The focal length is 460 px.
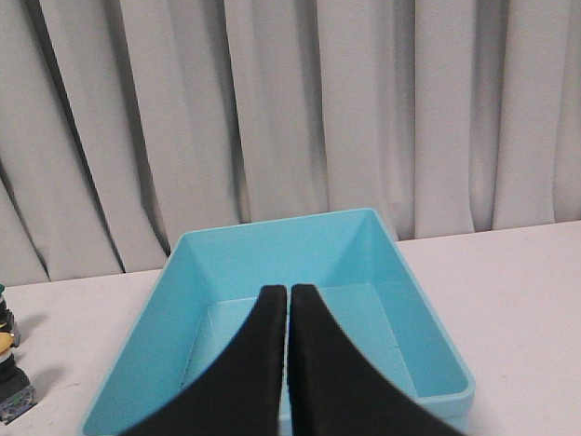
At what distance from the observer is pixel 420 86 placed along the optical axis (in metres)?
0.58

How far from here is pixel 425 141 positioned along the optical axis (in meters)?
0.61

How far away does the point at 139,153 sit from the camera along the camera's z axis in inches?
24.77

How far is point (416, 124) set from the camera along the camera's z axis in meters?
0.60

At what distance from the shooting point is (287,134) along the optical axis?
2.010 feet

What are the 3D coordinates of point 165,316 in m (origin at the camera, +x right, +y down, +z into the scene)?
(-0.118, 0.093, 0.436)

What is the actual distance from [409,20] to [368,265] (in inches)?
12.03

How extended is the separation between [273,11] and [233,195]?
0.808 feet

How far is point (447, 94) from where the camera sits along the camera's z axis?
1.893 ft

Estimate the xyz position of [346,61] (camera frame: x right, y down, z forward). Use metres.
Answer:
(0.069, -0.192, 0.560)

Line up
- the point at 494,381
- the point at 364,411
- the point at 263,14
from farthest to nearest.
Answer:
the point at 263,14 > the point at 494,381 > the point at 364,411

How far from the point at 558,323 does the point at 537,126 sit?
0.829ft

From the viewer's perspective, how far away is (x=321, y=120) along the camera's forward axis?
62.4 centimetres

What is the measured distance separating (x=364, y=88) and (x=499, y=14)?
18.4 cm

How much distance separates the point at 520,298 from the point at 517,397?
16.1 cm

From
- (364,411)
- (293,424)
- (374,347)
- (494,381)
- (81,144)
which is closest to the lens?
(364,411)

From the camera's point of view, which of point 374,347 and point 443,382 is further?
point 374,347

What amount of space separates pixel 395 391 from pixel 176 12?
563 millimetres

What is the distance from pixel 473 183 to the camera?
0.65 metres

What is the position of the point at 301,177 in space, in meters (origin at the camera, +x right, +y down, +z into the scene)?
(0.015, -0.057, 0.645)

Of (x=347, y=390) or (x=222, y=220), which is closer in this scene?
(x=347, y=390)

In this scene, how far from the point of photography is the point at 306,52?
1.922 ft

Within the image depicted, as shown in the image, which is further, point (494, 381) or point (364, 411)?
point (494, 381)
